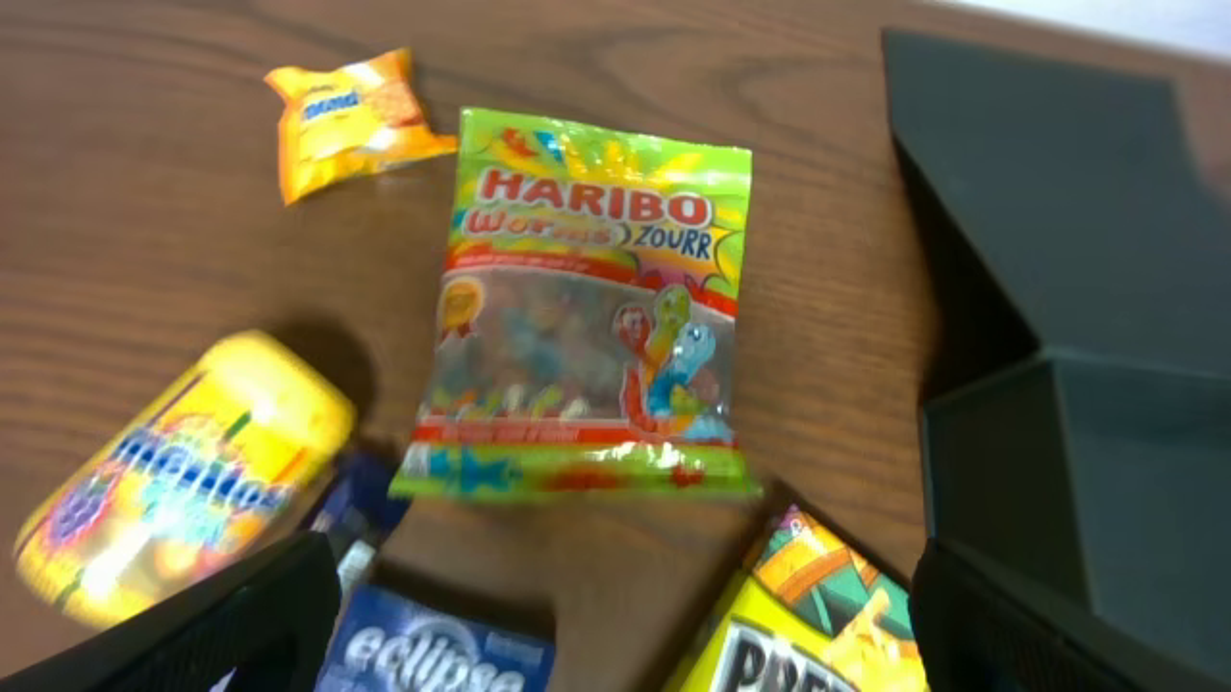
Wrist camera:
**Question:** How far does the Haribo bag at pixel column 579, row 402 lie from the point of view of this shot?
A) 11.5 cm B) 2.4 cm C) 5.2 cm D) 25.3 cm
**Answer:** D

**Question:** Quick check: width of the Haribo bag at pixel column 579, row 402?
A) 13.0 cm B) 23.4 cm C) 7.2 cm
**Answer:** A

